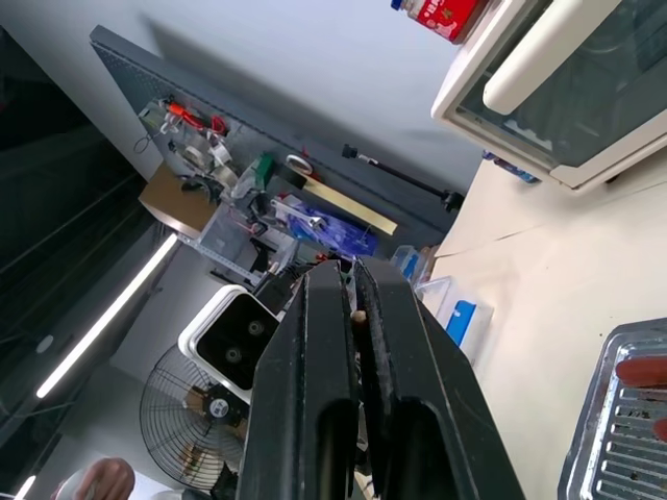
Need depth of pixel [474, 84] from the camera.
Answer: Approx. 37.2 cm
how far pixel [253, 301] from pixel [309, 296]
Answer: Approx. 16.5 cm
Please tell me the depth of pixel [309, 296] as seen from the camera.
Answer: Approx. 7.6 cm
How far are pixel [589, 216] and pixel [474, 84] from each other?
Answer: Approx. 17.5 cm
the depth at pixel [253, 301]?
Answer: Approx. 23.5 cm
Is pixel [173, 101] more distant from the camera than 300 cm?
Answer: No
Depth of pixel [650, 129] from the viewer?
Answer: Approx. 31.9 cm
From pixel [173, 101], how far is pixel [650, 129]?
Answer: Approx. 152.1 cm
